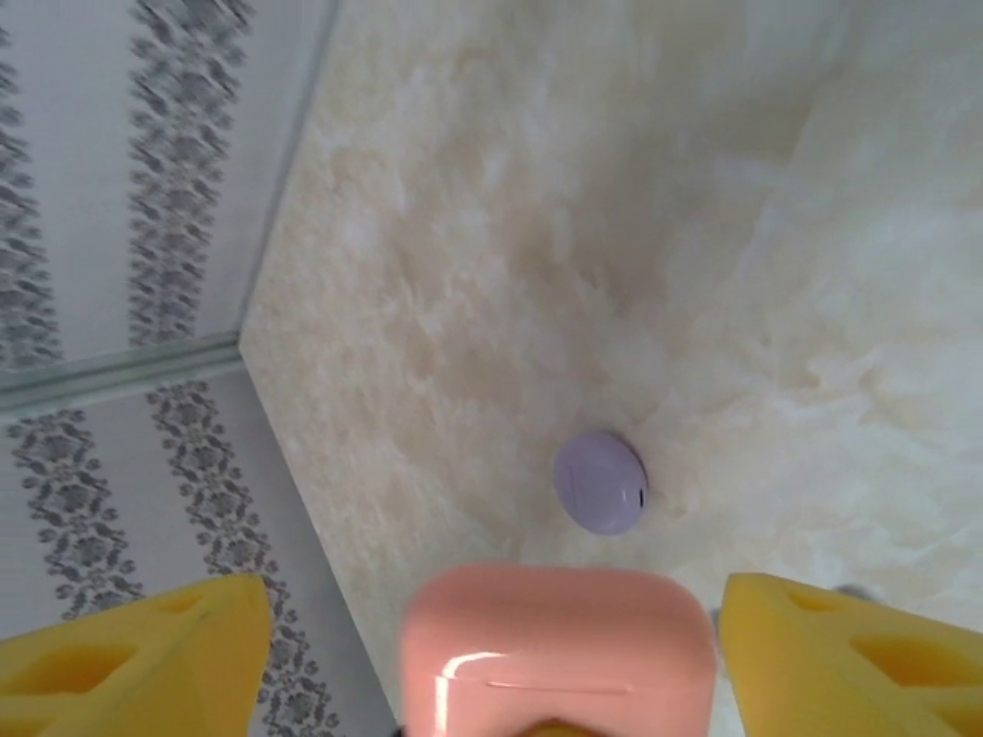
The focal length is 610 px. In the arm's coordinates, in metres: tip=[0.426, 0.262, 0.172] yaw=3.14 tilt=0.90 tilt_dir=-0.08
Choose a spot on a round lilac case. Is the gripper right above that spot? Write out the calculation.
Round lilac case: pixel (599, 481)
Spot straight below the gripper: (895, 365)
Error right in the picture: about -0.096 m
Error up in the picture: about -0.079 m
Picture right, in the arm's axes = (cos(yaw), sin(yaw)) = (cos(3.14), sin(3.14)) = (-1.000, 0.002)
Picture up, in the arm's axes = (-sin(yaw), cos(yaw)) = (-0.002, -1.000)
Move = error right * picture right + error up * picture up = -0.096 * (-1.000, 0.002) + (-0.079) * (-0.002, -1.000) = (0.096, 0.079) m
New position = tip + move = (0.426, 0.262) + (0.096, 0.079) = (0.522, 0.341) m
Length of the move = sqrt(0.096^2 + 0.079^2) = 0.124 m
Lined up (within 0.02 m)? 0.124 >= 0.02, so no
